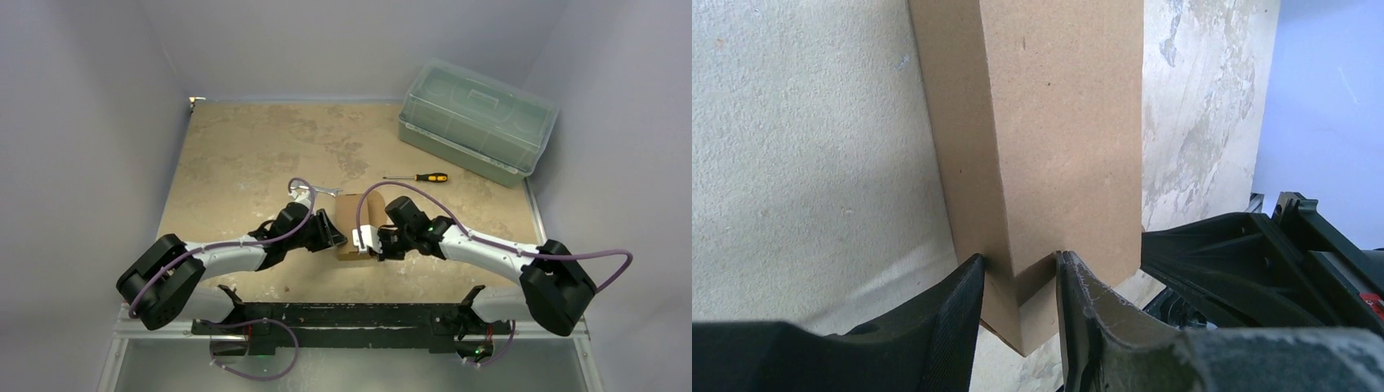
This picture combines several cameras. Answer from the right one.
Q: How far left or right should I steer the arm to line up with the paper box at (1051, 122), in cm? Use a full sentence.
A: The lateral shift required before the jaws line up with the paper box at (1051, 122) is 1.1 cm to the right.
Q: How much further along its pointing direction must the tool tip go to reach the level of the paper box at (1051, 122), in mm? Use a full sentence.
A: Along where the gripper points, the separation between its tips and the paper box at (1051, 122) is 27 mm.
